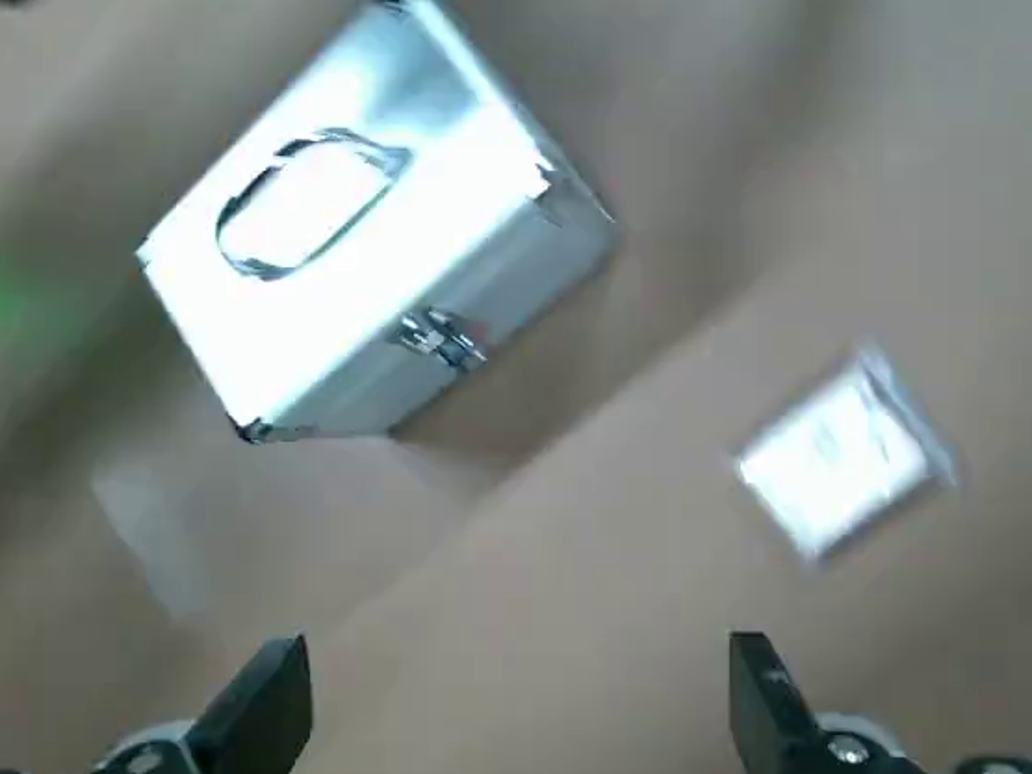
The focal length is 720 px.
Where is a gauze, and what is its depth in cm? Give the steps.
Location: (845, 451)
Edge pixels: (765, 509), (918, 407)
Span in pixels = √((918 − 765)² + (509 − 407)²) = 184 px
Actual span ≈ 11.6 cm
Depth = focal length × actual span / span in pixels = 720 × 11.6 / 184 = 45.4 cm
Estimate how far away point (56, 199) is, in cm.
69.2
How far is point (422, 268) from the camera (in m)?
0.39
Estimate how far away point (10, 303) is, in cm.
70.8
